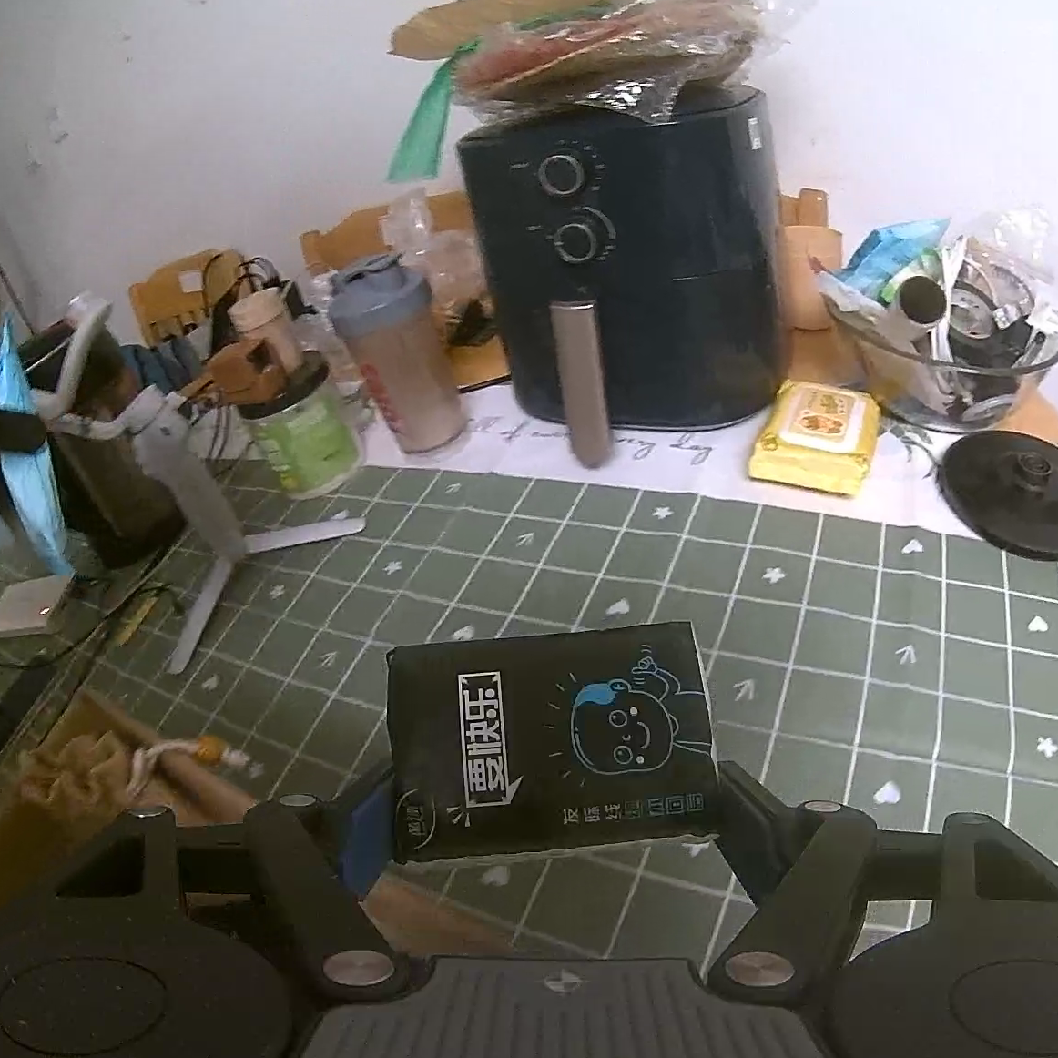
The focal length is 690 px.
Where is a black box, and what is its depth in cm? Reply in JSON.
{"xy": [543, 743], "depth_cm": 12.4}
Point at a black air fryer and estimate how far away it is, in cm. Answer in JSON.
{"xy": [654, 226], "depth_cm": 43.8}
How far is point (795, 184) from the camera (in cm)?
64.9
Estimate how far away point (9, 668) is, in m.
0.570
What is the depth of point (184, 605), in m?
0.572
